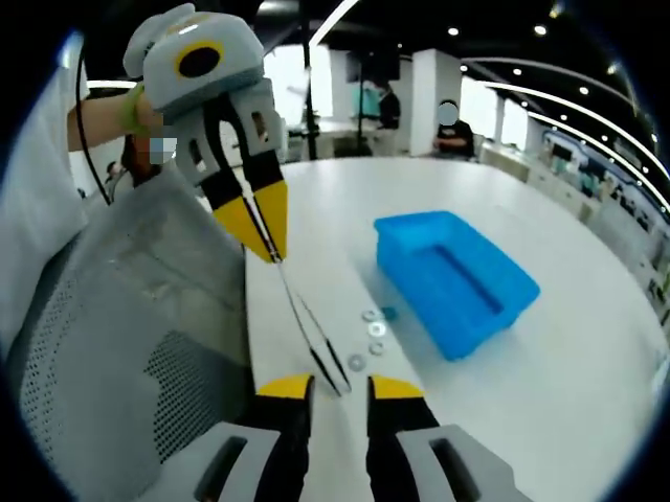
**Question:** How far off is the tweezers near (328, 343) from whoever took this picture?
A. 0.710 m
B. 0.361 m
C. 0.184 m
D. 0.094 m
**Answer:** C

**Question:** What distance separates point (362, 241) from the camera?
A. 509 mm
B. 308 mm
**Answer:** B

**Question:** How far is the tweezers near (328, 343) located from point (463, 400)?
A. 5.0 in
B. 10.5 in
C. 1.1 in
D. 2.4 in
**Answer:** A

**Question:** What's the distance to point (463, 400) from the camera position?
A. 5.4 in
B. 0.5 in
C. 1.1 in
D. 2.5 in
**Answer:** A

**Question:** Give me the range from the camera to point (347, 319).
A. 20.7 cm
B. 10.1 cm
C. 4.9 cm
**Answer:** A

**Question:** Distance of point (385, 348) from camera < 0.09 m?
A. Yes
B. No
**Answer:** B

